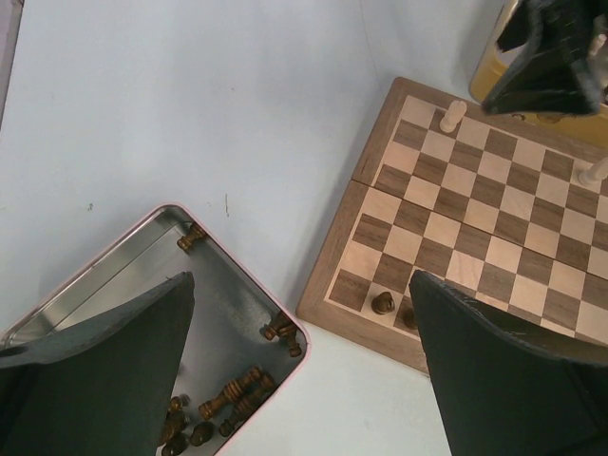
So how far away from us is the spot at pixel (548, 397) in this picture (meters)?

0.065 m.

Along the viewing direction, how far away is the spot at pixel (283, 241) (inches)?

14.5 in.

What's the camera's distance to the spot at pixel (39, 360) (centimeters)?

6.8 cm.

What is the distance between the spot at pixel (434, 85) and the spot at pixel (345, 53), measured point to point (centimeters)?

11.4 cm.

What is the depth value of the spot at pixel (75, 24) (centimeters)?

45.0 cm.

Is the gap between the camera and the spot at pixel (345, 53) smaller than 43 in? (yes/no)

Yes.

